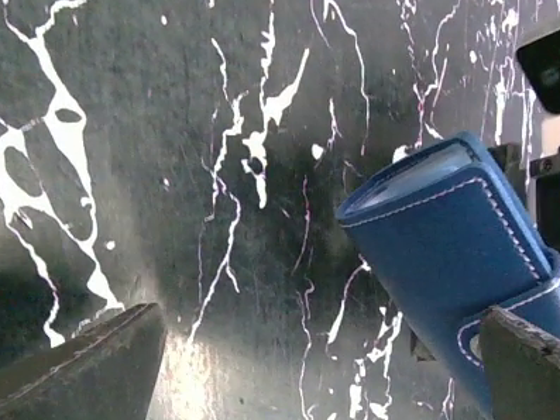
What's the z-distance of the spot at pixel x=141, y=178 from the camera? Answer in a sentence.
By my estimate, the spot at pixel x=141, y=178 is 6.7 inches from the camera.

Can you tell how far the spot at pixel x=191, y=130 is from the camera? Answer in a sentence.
The camera sees the spot at pixel x=191, y=130 at a depth of 7.2 inches.

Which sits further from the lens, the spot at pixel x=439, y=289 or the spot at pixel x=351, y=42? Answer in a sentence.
Comparing the spot at pixel x=351, y=42 with the spot at pixel x=439, y=289, the object at greater depth is the spot at pixel x=351, y=42.

